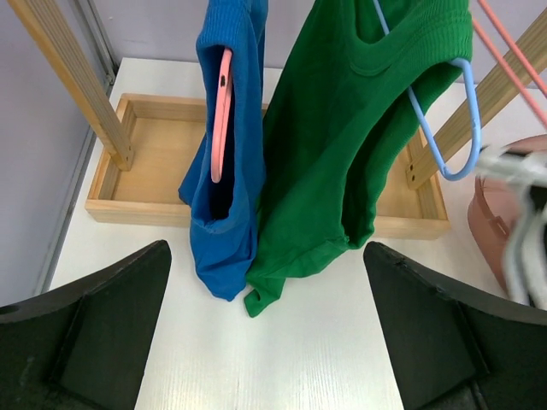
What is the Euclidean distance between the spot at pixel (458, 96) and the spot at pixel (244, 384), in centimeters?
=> 73.3
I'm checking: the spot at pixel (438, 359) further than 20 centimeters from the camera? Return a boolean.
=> False
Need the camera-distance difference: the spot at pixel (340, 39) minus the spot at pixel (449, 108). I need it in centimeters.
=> -38.6
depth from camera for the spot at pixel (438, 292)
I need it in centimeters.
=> 9.0
